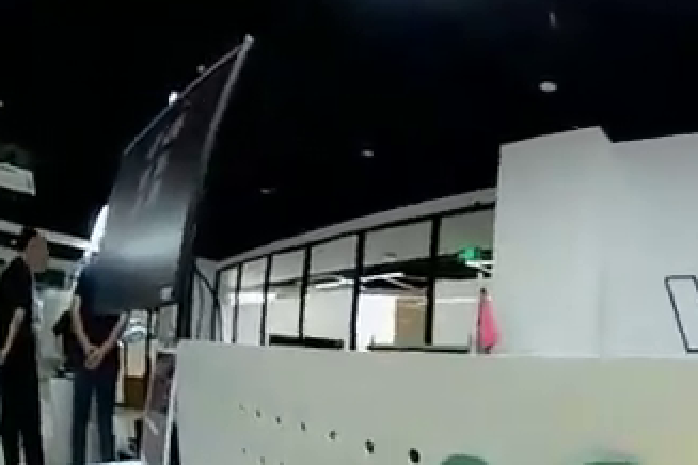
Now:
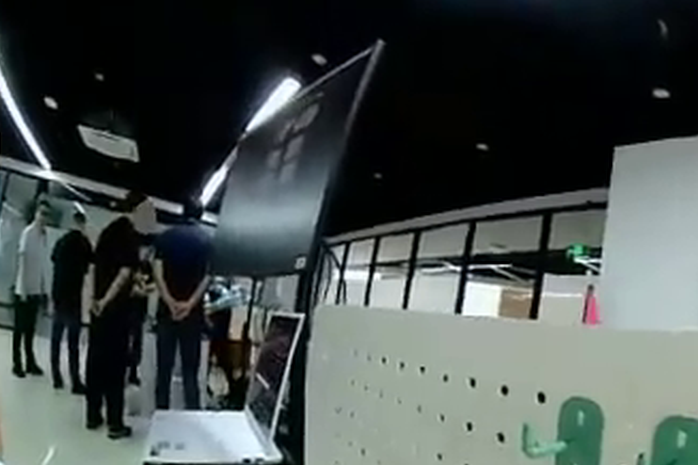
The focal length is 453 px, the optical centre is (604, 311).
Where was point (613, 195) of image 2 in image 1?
[501, 194]
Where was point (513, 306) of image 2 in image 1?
[408, 315]
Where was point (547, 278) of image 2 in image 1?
[440, 284]
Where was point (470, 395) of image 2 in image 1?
[327, 458]
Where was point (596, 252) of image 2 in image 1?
[487, 254]
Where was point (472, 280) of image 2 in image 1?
[366, 292]
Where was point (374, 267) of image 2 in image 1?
[268, 288]
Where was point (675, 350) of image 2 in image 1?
[576, 394]
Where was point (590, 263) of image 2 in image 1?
[481, 265]
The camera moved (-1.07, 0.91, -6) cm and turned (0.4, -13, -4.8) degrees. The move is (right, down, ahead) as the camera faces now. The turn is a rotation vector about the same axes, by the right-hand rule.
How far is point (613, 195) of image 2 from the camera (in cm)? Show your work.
In image 1: (501, 194)
Lens distortion: small
Without the rotation = (501, 194) rotated by (-0.4, 13, 4.8) degrees = (615, 196)
Shift in x = 615 − 613 = 2 px, too small to triangulate
Depth ≈ 304.7 cm
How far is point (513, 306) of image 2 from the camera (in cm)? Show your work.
In image 1: (408, 315)
Lens distortion: too large to triangulate
Depth ≈ 420.1 cm
